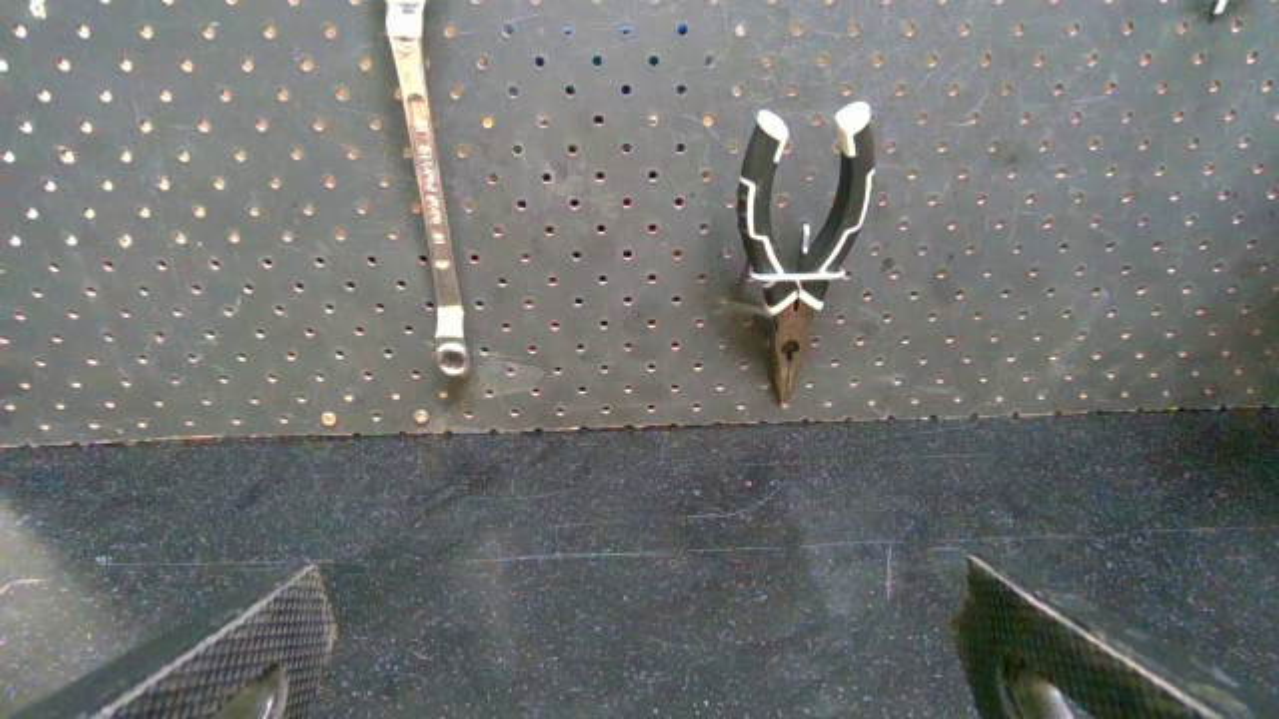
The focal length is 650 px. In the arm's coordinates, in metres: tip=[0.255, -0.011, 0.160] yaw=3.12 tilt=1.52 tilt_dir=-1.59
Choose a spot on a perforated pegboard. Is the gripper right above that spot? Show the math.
Perforated pegboard: at (1040, 238)
Spot straight below the gripper: below the picture
Gap right in the picture ~ 0.200 m
Gap up in the picture ~ 0.272 m
Picture right, in the arm's axes = (cos(yaw), sin(yaw)) = (cos(3.12), sin(3.12)) = (-1.000, 0.022)
Picture up, in the arm's axes = (-sin(yaw), cos(yaw)) = (-0.022, -1.000)
Move = gap right * picture right + gap up * picture up = 0.200 * (-1.000, 0.022) + 0.272 * (-0.022, -1.000) = (-0.206, -0.268) m
Target = tip + move = (0.255, -0.011) + (-0.206, -0.268) = (0.049, -0.279) m
Length of the move = sqrt((-0.206)**2 + (-0.268)**2) = 0.338 m
Lined up (within 0.02 m)? 0.338 >= 0.02, so no
